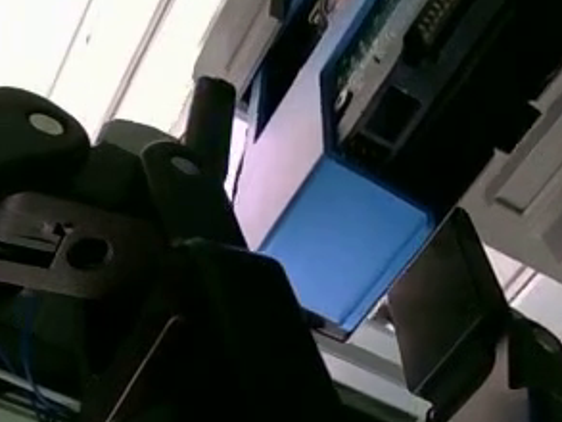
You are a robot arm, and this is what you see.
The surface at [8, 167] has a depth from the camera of 9.3 centimeters.
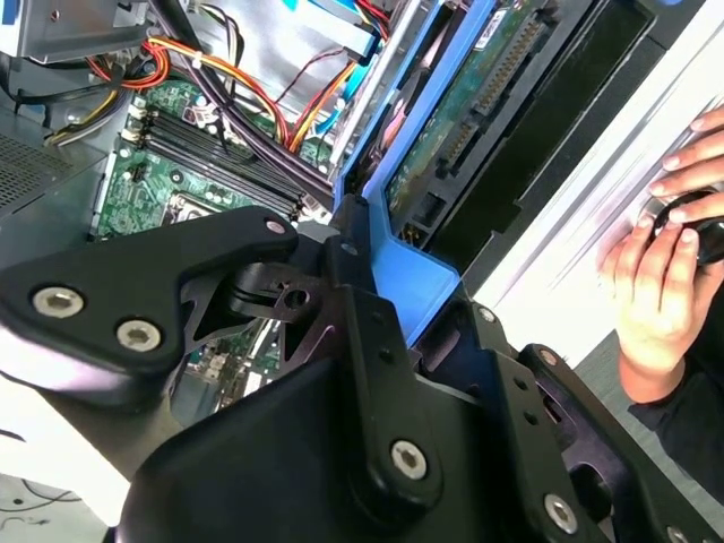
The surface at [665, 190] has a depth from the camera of 39.2 centimeters.
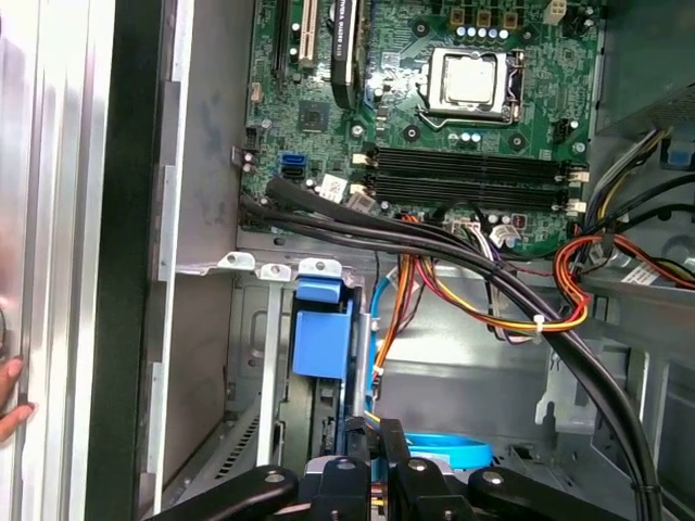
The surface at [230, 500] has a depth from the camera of 9.2 centimeters.
